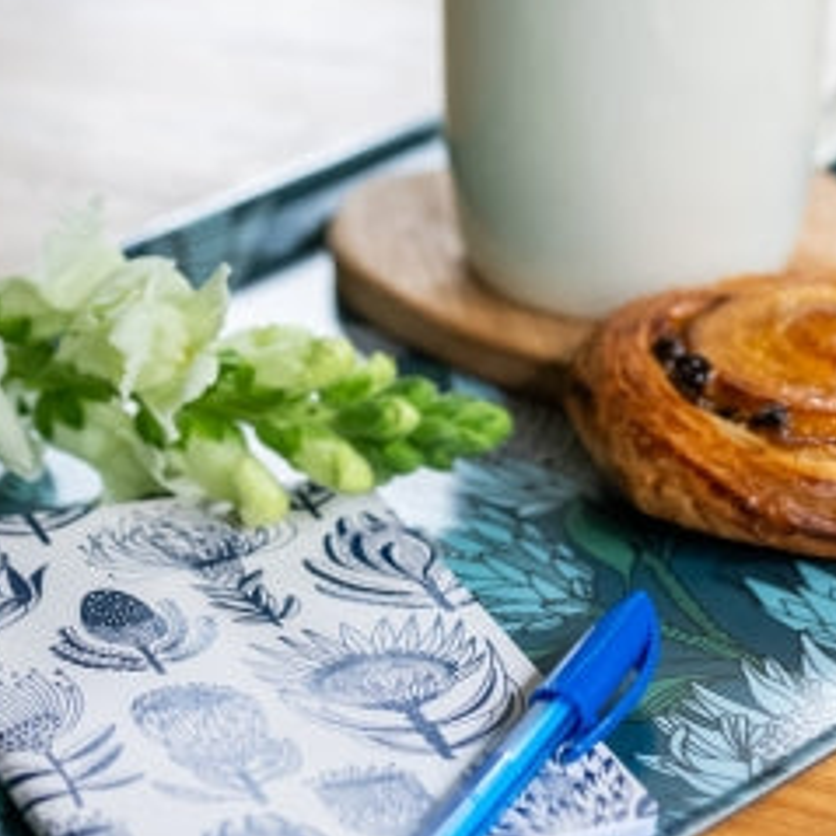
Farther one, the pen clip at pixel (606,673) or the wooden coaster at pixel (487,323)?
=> the wooden coaster
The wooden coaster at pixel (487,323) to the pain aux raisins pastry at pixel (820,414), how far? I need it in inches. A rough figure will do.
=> 4 inches
